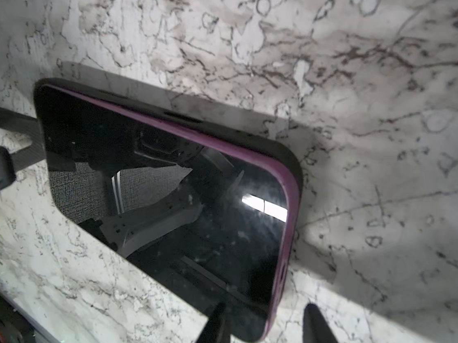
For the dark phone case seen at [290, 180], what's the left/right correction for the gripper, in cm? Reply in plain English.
0.9 cm to the right to line up with the dark phone case.
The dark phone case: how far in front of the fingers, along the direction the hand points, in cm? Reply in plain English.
1.4 cm from the fingertips.
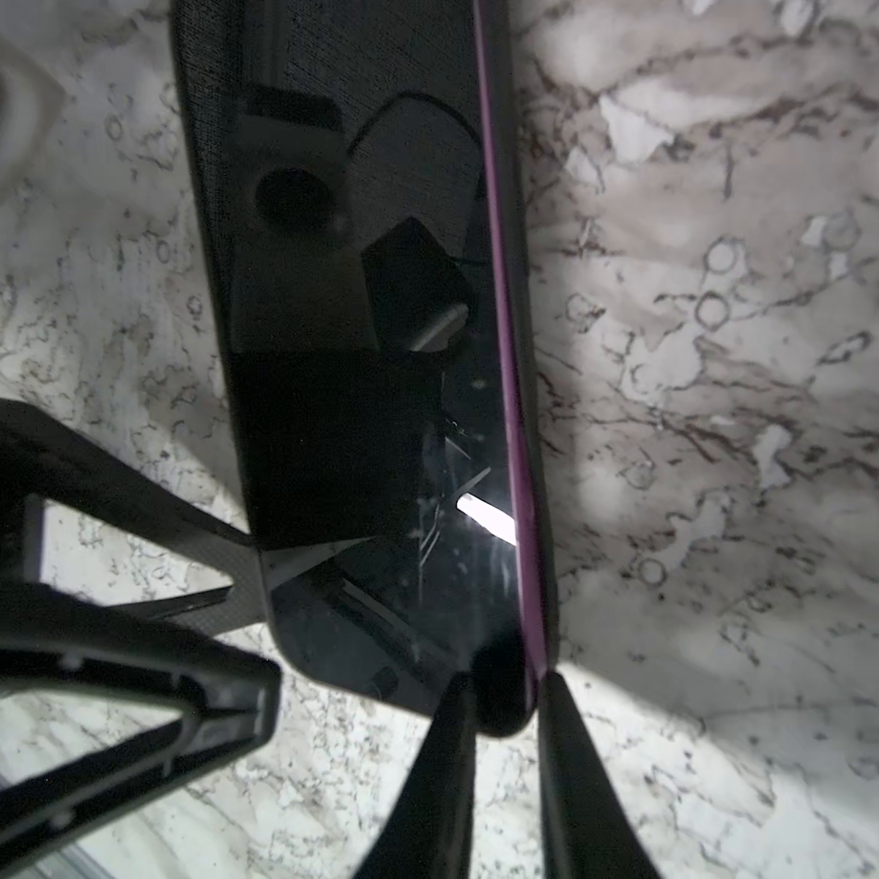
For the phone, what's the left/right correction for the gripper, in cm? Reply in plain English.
2.9 cm to the left to line up with the phone.
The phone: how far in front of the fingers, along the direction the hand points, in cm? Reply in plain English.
4.7 cm from the fingertips.
